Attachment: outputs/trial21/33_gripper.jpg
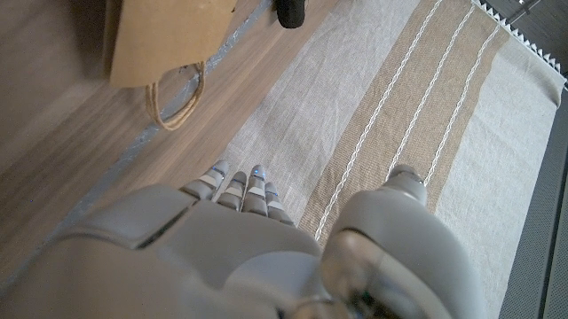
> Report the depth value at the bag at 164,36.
11.9 cm.
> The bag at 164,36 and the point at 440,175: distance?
65.4 cm.
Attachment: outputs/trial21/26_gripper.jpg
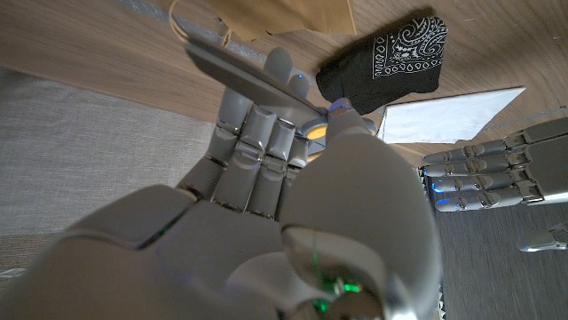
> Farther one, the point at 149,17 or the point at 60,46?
The point at 60,46.
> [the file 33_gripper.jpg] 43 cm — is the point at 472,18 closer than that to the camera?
Nope.
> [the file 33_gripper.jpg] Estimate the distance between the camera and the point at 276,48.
37.7 cm.
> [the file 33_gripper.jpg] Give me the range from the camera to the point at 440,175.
53.8 cm.
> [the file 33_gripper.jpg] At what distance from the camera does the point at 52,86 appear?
10.4 cm.
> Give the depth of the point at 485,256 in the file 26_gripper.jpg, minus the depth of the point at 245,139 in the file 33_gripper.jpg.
94.6 cm.
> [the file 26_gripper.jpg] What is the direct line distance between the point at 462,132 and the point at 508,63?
21.6 cm.
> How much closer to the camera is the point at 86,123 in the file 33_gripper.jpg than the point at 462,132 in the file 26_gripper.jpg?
33.9 cm.
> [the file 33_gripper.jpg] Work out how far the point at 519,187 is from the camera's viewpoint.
57.8 cm.
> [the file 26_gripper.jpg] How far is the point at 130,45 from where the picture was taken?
28.8 cm.
